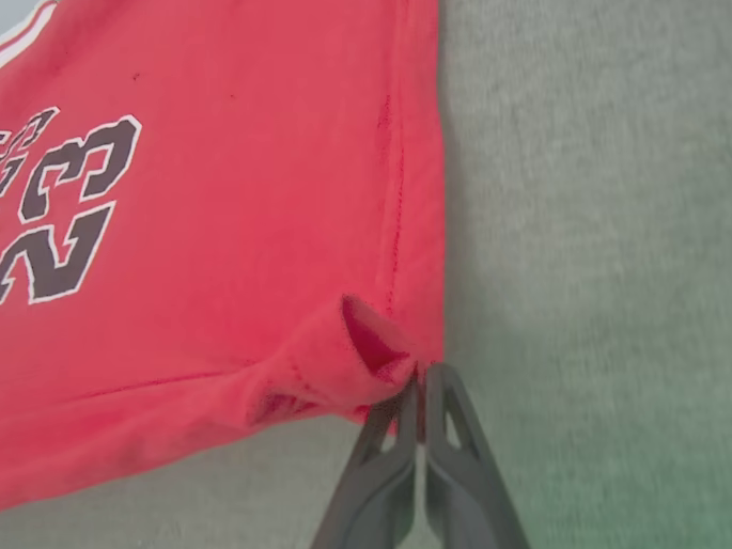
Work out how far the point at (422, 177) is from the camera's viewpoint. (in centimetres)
16.0 centimetres
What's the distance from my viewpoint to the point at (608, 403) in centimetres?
12.7 centimetres
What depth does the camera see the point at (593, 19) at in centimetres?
17.2 centimetres
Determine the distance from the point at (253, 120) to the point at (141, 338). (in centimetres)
9.0 centimetres
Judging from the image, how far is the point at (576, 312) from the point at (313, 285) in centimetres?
7.6 centimetres
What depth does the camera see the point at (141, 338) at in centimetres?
19.0 centimetres
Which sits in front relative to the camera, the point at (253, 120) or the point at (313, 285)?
the point at (313, 285)
